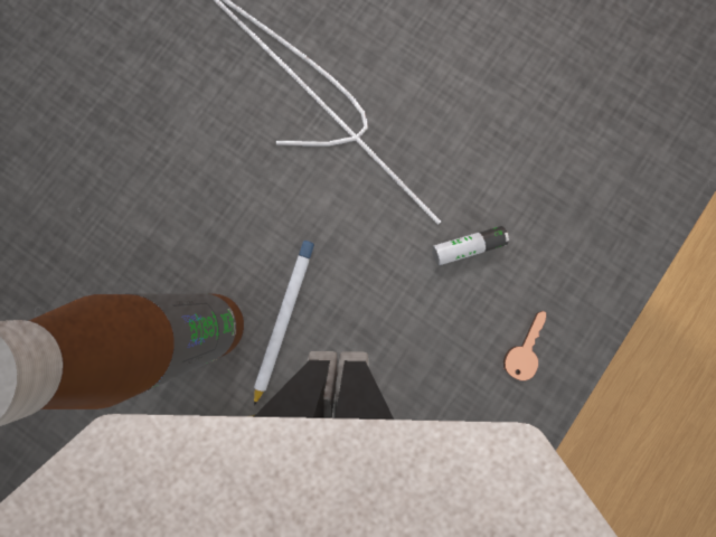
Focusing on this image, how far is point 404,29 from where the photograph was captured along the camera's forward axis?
0.802 feet

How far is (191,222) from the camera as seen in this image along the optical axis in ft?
0.769

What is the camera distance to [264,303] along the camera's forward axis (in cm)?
22.9

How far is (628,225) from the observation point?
0.231 m

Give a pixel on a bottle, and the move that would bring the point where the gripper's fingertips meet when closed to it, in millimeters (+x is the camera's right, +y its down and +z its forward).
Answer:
(110, 349), offset (-81, -8, -10)

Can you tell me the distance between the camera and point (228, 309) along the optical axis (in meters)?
0.211

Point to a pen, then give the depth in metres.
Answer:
(283, 319), 0.220 metres

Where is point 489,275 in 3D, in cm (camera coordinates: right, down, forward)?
(9.5, 0.5, 22.9)

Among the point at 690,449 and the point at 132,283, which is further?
the point at 690,449

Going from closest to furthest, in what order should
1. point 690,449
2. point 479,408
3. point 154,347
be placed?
1. point 154,347
2. point 479,408
3. point 690,449

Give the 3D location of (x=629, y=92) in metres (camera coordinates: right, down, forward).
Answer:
(0.203, -0.132, 0.239)

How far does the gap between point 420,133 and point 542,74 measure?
0.103 meters

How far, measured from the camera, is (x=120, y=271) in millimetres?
232

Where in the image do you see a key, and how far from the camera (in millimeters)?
(525, 352), 221 millimeters

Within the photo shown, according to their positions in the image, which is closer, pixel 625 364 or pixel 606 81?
pixel 606 81

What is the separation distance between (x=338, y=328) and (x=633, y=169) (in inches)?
9.66

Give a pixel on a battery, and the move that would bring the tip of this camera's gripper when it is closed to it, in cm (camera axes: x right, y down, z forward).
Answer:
(470,245), offset (8.4, -5.3, 9.2)

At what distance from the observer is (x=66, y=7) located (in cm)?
24.9

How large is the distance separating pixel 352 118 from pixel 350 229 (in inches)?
3.35

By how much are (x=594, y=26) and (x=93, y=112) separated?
387 mm

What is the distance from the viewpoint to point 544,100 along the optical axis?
239 mm
